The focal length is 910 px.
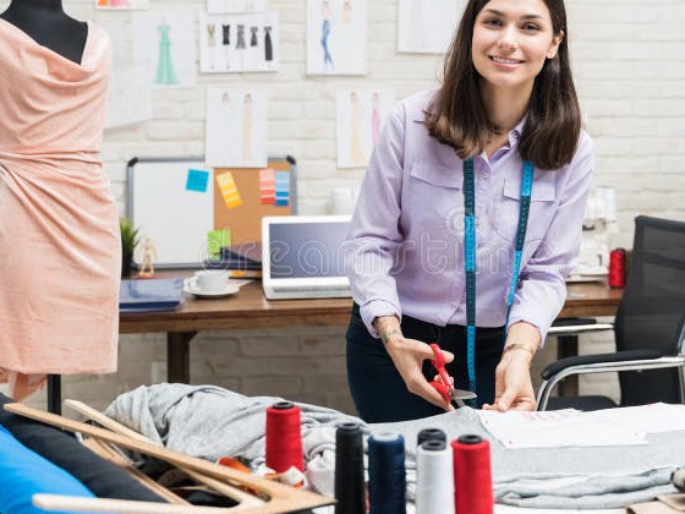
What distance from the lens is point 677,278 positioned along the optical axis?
2743mm

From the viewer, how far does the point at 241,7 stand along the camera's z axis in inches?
141

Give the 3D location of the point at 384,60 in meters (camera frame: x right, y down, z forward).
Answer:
(0.17, -0.80, 3.67)

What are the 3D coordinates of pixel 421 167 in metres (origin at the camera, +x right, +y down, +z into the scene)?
(0.17, -0.19, 1.95)

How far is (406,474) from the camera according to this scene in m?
1.36

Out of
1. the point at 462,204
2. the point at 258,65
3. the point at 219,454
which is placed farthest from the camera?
the point at 258,65

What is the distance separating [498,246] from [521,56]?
41 centimetres

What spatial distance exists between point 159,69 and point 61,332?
137cm

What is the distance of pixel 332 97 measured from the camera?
367 cm

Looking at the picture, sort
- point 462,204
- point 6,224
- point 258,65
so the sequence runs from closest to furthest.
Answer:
point 462,204
point 6,224
point 258,65

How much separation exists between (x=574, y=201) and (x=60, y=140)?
57.0 inches

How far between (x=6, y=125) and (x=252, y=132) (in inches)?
49.5

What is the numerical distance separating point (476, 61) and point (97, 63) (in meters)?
1.27

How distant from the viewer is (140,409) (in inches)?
61.8

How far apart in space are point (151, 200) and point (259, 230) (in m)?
0.44

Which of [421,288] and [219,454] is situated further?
[421,288]

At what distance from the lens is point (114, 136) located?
3.63m

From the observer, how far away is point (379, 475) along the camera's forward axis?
3.94 ft

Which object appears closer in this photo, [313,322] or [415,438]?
[415,438]

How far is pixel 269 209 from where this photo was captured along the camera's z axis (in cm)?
366

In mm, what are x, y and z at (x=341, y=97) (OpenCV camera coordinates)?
(-2, -645, 3664)

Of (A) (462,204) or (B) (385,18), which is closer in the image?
(A) (462,204)

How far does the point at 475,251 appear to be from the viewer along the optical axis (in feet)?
6.39
